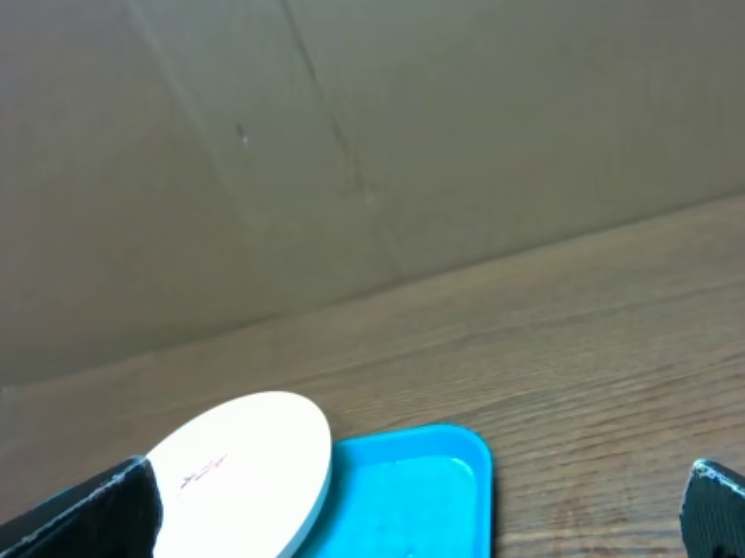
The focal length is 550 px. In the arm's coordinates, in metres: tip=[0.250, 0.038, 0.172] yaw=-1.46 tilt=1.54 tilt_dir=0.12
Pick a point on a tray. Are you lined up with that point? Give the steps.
Tray: at (423, 494)
Spot straight below the gripper: below the image
Gap right in the image: about -0.064 m
Gap up in the image: about 0.183 m
Image right, in the arm's axes = (cos(yaw), sin(yaw)) = (cos(-1.46), sin(-1.46)) = (0.111, -0.994)
Image up, in the arm's axes = (-sin(yaw), cos(yaw)) = (0.994, 0.111)
Move = gap right * image right + gap up * image up = -0.064 * (0.111, -0.994) + 0.183 * (0.994, 0.111) = (0.175, 0.084) m
Target = tip + move = (0.250, 0.038) + (0.175, 0.084) = (0.425, 0.122) m
Distance to move = sqrt(0.175^2 + 0.084^2) = 0.194 m
Lined up (within 0.02 m)? 0.194 >= 0.02, so no
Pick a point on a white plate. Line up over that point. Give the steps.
White plate: at (240, 482)
Spot straight below the gripper: below the image
Gap right in the image: about -0.204 m
Gap up in the image: about 0.227 m
Image right, in the arm's axes = (cos(yaw), sin(yaw)) = (cos(-1.46), sin(-1.46)) = (0.111, -0.994)
Image up, in the arm's axes = (-sin(yaw), cos(yaw)) = (0.994, 0.111)
Move = gap right * image right + gap up * image up = -0.204 * (0.111, -0.994) + 0.227 * (0.994, 0.111) = (0.203, 0.228) m
Target = tip + move = (0.250, 0.038) + (0.203, 0.228) = (0.453, 0.266) m
Distance to move = sqrt(0.203^2 + 0.228^2) = 0.305 m
Already lined up (within 0.02 m)? 0.305 >= 0.02, so no
